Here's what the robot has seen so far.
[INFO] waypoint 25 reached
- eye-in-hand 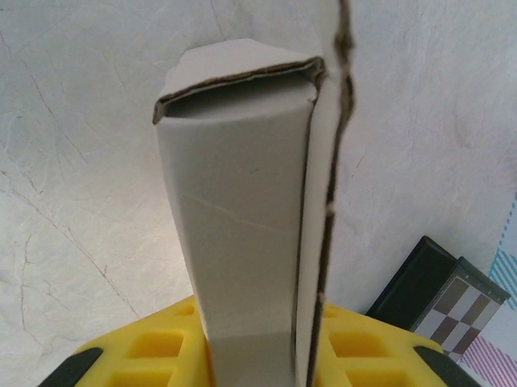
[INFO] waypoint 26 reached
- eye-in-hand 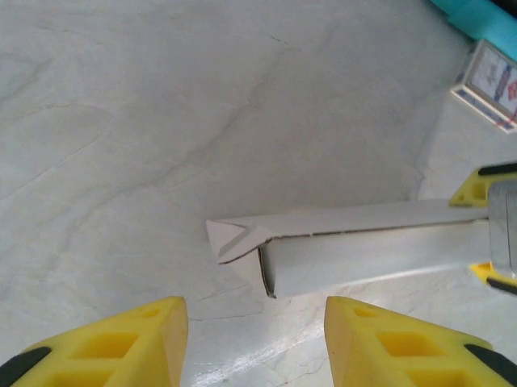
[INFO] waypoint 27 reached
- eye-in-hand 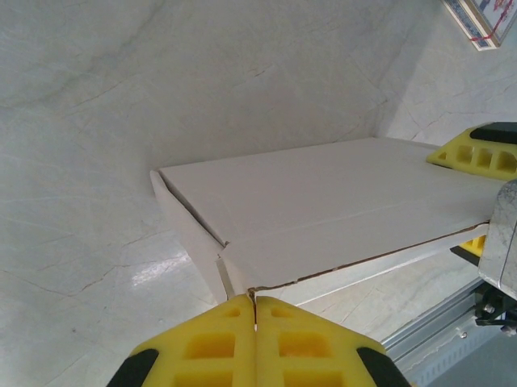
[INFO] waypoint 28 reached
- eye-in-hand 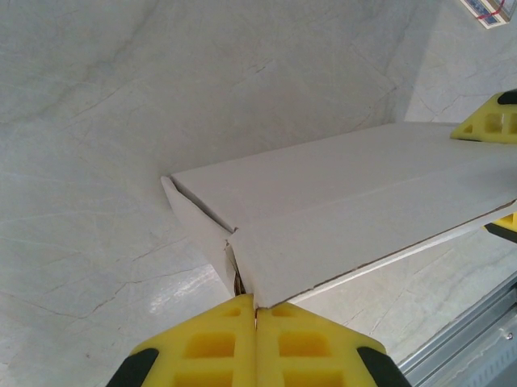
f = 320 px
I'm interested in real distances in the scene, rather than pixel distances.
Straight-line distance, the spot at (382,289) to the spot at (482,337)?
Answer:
19.8 centimetres.
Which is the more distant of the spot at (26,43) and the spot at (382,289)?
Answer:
The spot at (382,289).
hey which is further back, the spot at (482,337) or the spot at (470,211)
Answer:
The spot at (482,337).
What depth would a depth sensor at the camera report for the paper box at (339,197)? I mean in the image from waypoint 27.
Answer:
14.3 centimetres.
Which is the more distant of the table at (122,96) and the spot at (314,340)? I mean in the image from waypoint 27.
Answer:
The table at (122,96).
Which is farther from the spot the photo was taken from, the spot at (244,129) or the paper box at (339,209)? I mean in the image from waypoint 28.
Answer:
The spot at (244,129).
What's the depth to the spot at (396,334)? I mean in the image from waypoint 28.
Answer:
33.1 centimetres.
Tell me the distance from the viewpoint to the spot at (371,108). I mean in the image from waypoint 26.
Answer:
31.0 centimetres.
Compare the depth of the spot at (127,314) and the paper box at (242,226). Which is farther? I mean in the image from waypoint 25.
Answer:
The spot at (127,314).
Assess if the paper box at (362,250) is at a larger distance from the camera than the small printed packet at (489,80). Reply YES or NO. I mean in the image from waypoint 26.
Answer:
NO.
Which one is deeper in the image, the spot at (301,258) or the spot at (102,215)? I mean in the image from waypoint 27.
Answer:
The spot at (102,215).
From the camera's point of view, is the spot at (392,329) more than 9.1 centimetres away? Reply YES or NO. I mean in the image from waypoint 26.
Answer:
NO.
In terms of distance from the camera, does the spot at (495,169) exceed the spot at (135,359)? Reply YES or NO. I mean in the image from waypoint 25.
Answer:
YES.
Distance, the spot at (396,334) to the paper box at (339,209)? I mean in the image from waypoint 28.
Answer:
28.5 centimetres.
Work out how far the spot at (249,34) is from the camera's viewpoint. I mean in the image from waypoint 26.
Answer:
28.4 centimetres.
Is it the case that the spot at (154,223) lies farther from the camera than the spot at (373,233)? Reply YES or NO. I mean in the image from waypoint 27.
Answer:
YES.
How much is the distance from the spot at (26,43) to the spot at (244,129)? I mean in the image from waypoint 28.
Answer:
13.3 centimetres.
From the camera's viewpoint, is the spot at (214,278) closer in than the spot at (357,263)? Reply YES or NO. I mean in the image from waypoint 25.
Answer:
YES.
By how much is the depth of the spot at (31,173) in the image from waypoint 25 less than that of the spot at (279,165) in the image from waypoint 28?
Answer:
3.6 centimetres.
